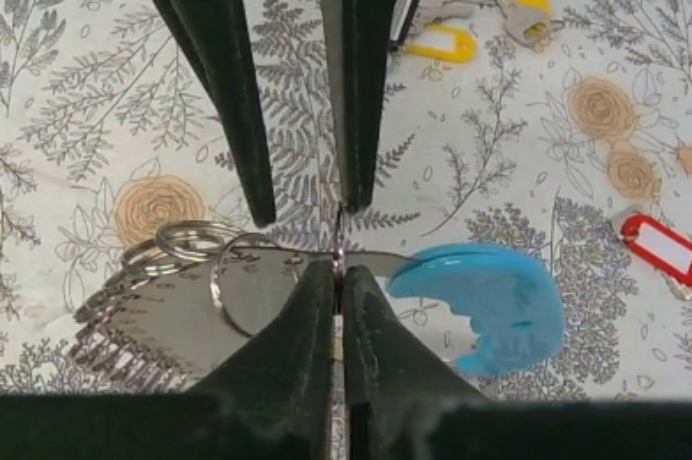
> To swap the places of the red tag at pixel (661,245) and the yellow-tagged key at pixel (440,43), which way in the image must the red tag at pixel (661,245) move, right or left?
left
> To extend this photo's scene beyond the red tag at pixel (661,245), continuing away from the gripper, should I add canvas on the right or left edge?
right
